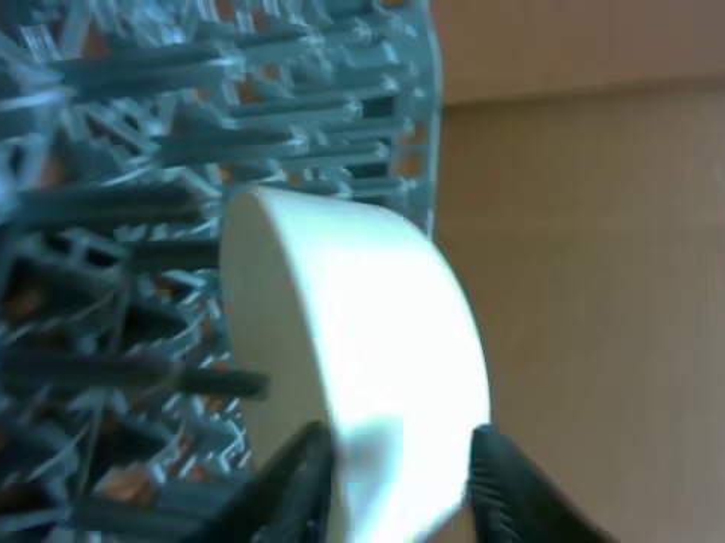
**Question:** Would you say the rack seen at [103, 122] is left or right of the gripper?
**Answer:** left

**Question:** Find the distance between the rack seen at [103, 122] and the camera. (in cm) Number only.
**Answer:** 20.3

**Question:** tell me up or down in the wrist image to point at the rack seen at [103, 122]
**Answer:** up

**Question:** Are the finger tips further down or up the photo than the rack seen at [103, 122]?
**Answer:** down

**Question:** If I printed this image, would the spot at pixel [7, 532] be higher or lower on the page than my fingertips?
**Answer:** lower

